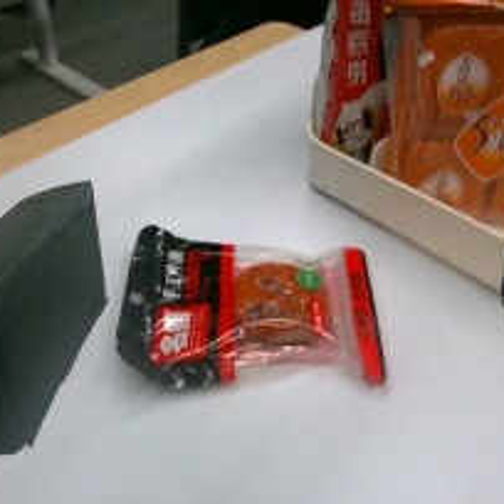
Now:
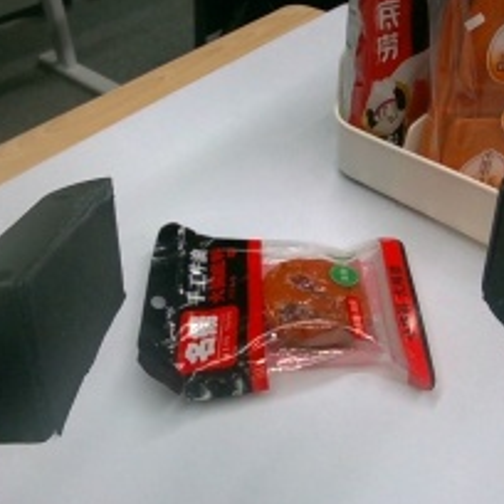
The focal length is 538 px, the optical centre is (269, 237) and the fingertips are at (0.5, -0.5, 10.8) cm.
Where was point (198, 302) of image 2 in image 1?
[174, 299]
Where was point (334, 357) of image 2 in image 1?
[296, 353]
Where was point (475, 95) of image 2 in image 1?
[429, 122]
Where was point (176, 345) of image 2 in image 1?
[152, 338]
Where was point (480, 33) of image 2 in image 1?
[431, 68]
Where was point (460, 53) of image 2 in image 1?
[414, 85]
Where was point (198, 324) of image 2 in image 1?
[173, 319]
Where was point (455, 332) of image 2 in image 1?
[406, 334]
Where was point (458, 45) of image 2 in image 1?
[412, 79]
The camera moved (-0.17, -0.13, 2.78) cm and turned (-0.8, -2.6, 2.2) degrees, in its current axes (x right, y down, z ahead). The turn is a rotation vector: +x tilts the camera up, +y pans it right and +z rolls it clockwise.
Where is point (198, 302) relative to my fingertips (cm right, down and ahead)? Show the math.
Same point in image 1: (174, 299)
Lens distortion: small
With the camera's turn undone = (174, 299) rotated by (0.8, 2.6, -2.2) degrees = (201, 294)
Parallax in y = 294 - 302 = -8 px, too small to triangulate
Estimated depth ≈ 30.6 cm
Right of the camera = (x - centre x) × depth / focal length = (198 - 269) × 30.6 / 538 = -4.0 cm
Down from the camera = (y - centre y) × depth / focal length = (302 - 237) × 30.6 / 538 = 3.7 cm
From the fingertips = (right, down, depth) - fingertips = (-4.0, 3.7, 30.6) - (0.5, -0.5, 10.8) = (-4.5, 4.2, 19.8) cm
Between the fingers? no
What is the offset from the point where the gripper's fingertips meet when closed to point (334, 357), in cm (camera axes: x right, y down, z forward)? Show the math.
Same point in image 1: (296, 353)
Lens distortion: small
With the camera's turn undone = (296, 353) rotated by (0.8, 2.6, -2.2) degrees = (325, 344)
Parallax in y = 344 - 357 = -13 px
Pixels from centre = 344 - 237 = 107 px
Depth = (focal length × move down - pixels from centre × move ahead) / parallax = (538 × (-0.13) - 107 × 2.78) / (-13) = (-69.94 - 297.46) / (-13) = -367.4 / (-13) = 28.3 cm
Right of the camera = (x - centre x) × depth / focal length = (334 - 269) × 28.3 / 538 = 3.4 cm
Down from the camera = (y - centre y) × depth / focal length = (357 - 237) × 28.3 / 538 = 6.3 cm
From the fingertips = (right, down, depth) - fingertips = (3.4, 6.3, 28.3) - (0.5, -0.5, 10.8) = (2.9, 6.8, 17.5) cm
Between the fingers? no
